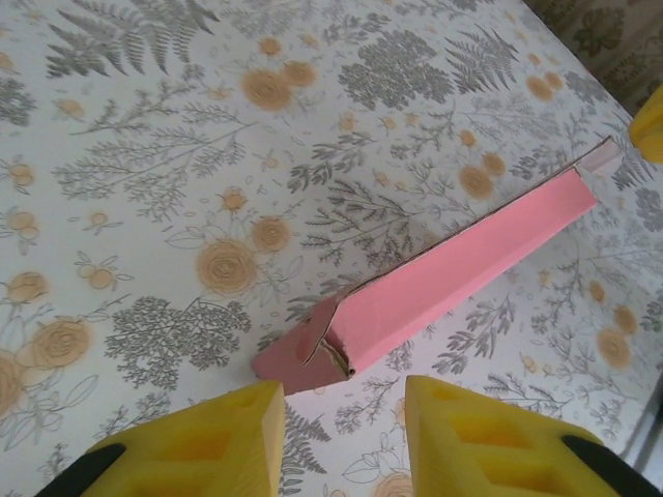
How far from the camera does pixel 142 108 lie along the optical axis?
31.0 cm

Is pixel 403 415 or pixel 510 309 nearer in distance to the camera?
pixel 403 415

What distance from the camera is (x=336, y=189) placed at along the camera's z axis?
1.119ft

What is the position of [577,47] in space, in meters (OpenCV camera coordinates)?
(0.382, -0.318, 0.629)

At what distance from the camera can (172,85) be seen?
0.33 meters

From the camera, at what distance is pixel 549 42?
576 mm

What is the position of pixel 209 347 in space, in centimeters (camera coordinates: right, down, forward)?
(-8.0, 6.3, 25.8)

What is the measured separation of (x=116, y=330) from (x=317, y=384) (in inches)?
5.60

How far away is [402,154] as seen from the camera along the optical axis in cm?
38.5

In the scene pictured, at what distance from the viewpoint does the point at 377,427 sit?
27.3 cm

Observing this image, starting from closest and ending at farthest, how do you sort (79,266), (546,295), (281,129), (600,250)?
(79,266), (281,129), (546,295), (600,250)

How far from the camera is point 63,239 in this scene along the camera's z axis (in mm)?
253

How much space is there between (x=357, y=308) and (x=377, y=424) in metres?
0.15

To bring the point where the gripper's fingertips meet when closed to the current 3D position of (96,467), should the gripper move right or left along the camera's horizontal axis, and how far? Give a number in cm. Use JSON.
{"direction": "left", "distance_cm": 3.7}

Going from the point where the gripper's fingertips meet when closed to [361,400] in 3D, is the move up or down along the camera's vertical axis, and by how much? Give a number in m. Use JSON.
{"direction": "down", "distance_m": 0.069}

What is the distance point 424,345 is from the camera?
310 millimetres

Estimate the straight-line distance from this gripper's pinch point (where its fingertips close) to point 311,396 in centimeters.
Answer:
18.5

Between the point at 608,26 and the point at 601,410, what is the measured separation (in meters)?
0.56

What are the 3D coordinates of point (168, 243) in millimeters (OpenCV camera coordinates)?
(-114, -4, 275)

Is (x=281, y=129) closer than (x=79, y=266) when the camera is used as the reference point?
No

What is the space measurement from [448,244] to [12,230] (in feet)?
0.84

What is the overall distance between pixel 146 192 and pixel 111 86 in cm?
9.7

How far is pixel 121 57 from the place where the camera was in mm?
322

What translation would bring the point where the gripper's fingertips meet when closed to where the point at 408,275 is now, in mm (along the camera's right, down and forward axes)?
(29, -23, 75)

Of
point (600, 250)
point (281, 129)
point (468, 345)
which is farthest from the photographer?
point (600, 250)

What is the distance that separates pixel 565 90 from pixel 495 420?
59.7cm
